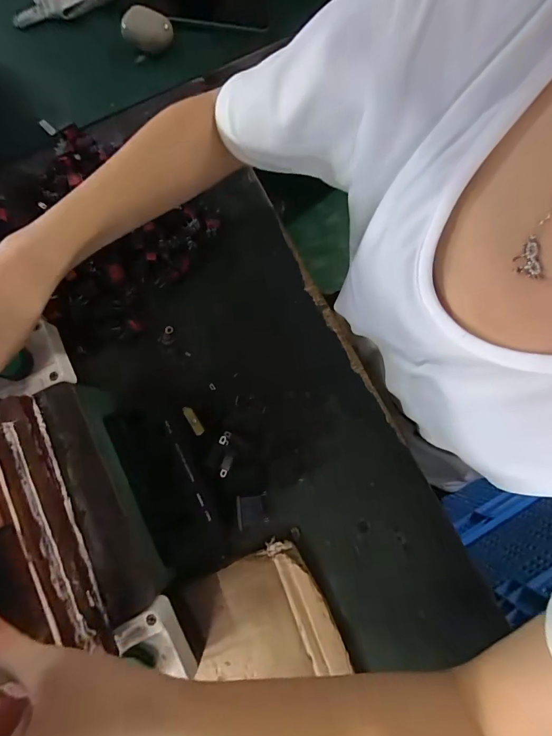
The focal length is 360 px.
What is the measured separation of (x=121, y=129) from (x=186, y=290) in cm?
21.9

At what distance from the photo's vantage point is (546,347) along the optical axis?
18.1cm

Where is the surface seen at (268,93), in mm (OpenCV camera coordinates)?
(-6, -199, 261)

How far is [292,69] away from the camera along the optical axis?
9.44 inches

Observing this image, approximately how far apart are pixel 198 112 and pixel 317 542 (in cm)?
38.6

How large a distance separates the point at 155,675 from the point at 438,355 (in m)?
0.258

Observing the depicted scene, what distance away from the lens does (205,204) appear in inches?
15.27

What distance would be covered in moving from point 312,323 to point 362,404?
0.099 meters

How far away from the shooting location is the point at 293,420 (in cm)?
35.8

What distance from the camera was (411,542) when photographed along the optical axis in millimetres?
328

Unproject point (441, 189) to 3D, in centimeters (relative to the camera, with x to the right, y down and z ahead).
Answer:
(9.3, -10.0, 20.3)

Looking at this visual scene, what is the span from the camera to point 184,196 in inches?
12.53

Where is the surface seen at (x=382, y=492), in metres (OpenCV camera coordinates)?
(0.101, 0.119, 0.344)

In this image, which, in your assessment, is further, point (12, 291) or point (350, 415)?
point (350, 415)

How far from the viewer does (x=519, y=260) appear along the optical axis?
18.0 cm

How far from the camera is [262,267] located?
387 mm

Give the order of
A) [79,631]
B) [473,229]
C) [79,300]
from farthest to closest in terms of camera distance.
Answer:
[79,300] > [79,631] > [473,229]

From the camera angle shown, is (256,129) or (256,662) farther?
(256,662)

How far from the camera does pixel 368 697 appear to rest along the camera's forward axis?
225 mm

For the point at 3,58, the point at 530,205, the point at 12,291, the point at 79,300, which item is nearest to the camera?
the point at 530,205

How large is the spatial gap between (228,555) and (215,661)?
0.089 meters

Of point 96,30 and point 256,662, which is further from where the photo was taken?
point 96,30

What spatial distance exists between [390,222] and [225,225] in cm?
20.6
